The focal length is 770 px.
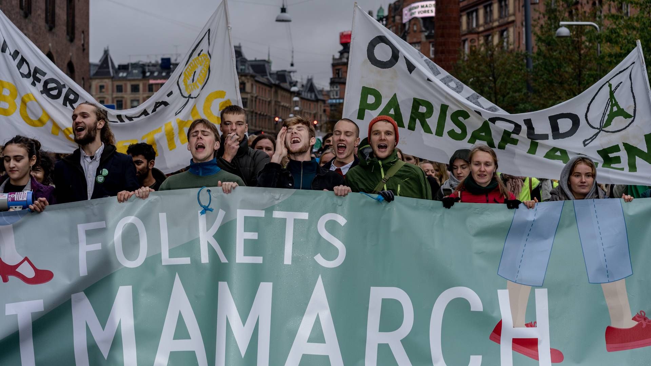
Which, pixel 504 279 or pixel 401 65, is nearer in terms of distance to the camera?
pixel 504 279

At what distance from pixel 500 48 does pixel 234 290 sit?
101 feet

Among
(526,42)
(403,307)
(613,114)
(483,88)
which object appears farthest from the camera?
(483,88)

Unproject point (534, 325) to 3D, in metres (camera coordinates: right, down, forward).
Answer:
(1.31, 0.90, 4.86)

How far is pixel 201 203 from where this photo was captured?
4902 millimetres

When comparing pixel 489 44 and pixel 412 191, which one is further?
pixel 489 44

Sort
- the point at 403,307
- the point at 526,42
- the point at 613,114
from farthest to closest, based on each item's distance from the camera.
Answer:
the point at 526,42 → the point at 613,114 → the point at 403,307

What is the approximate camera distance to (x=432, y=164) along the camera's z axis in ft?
27.9

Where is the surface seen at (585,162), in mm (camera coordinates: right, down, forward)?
(1881, -146, 5586)

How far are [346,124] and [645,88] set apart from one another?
2.28 metres

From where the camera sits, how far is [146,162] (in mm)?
6617

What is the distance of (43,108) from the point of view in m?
6.69

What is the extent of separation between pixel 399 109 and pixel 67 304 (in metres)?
3.07

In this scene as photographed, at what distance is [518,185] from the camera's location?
754cm

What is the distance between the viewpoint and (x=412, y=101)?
6.38m

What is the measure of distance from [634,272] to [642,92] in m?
1.55

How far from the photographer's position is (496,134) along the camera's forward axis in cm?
615

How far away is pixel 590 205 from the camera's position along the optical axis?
17.0 ft

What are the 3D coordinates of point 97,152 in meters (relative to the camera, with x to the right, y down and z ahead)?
(-1.60, -0.21, 5.40)

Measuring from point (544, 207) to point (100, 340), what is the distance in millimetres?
2965

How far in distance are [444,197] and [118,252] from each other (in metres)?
2.28

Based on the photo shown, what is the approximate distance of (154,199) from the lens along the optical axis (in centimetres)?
494

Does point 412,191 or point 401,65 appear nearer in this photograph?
point 412,191
